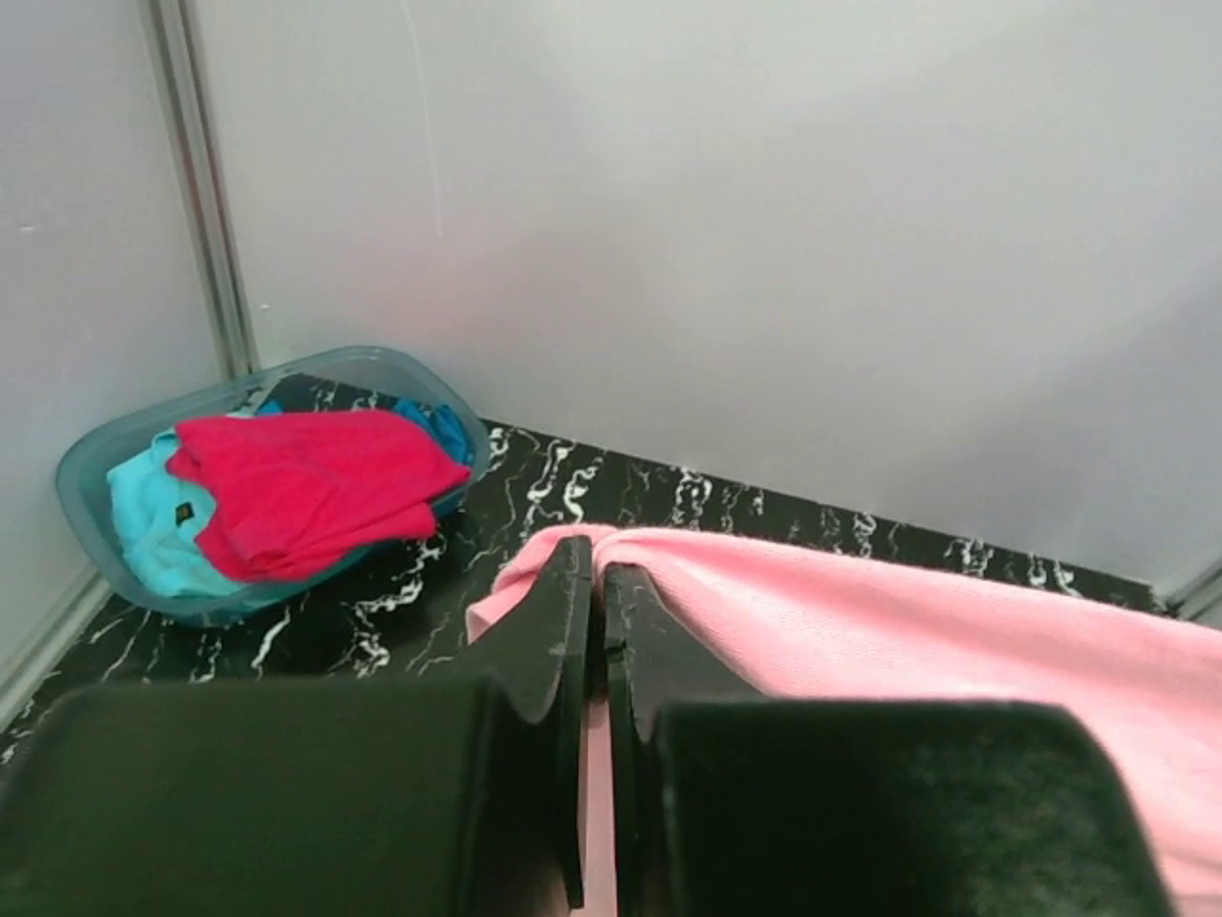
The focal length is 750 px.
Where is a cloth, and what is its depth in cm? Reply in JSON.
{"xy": [163, 511], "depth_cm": 66.2}
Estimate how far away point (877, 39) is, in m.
0.558
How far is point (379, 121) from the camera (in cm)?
65.9
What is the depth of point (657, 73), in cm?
59.7
